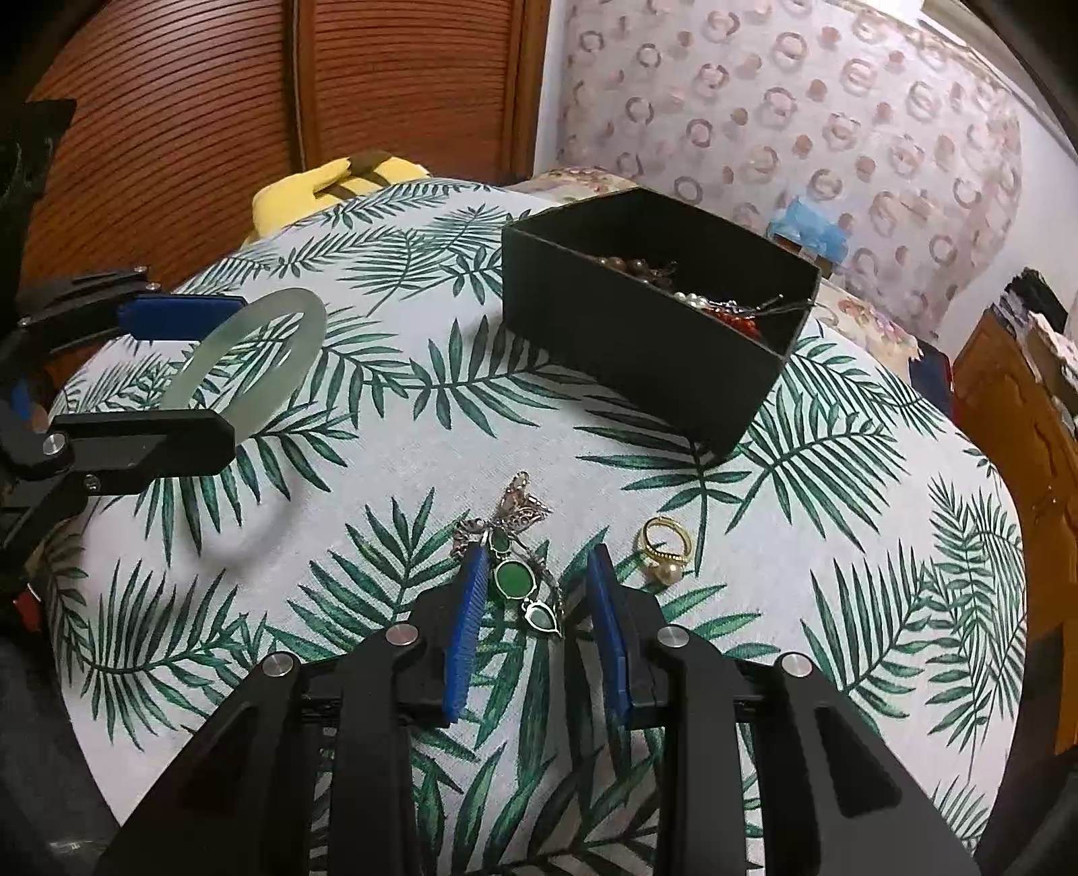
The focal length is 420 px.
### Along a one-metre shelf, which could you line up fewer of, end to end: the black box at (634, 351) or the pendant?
The black box.

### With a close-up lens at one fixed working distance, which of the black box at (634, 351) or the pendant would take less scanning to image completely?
The pendant.

